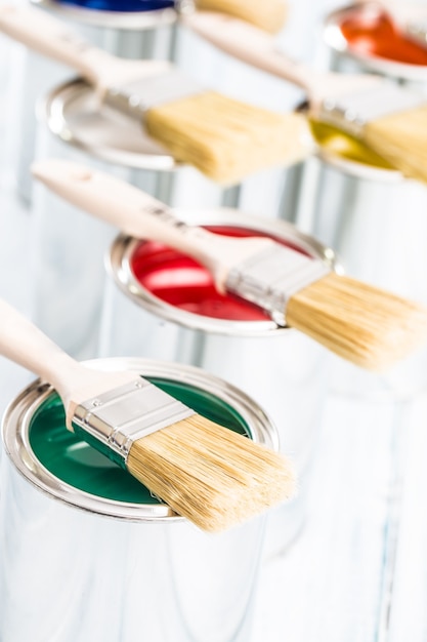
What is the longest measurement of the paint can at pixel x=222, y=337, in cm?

13.3 cm.

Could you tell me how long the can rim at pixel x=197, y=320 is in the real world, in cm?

10.4 cm.

